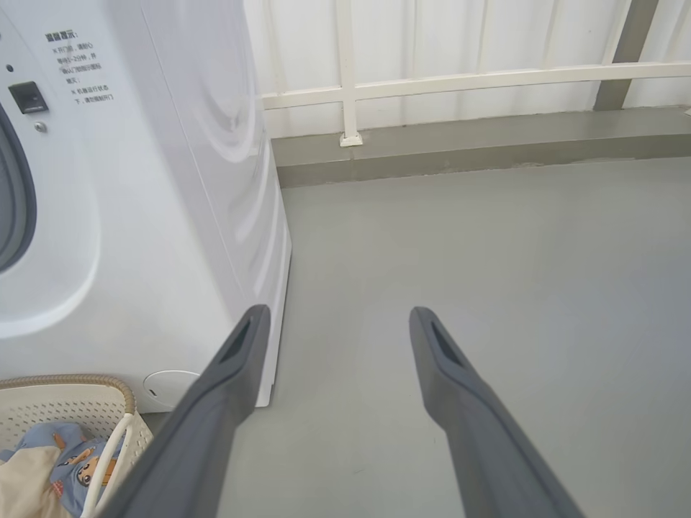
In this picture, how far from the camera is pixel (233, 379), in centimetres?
Approximately 6.9 cm.
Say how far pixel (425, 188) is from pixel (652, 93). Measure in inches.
Roughly 32.3 in in a straight line.
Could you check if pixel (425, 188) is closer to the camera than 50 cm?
No
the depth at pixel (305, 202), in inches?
39.9 in from the camera.
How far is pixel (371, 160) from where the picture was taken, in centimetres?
Depth: 103.2 cm.
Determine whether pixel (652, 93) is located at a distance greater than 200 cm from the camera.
No
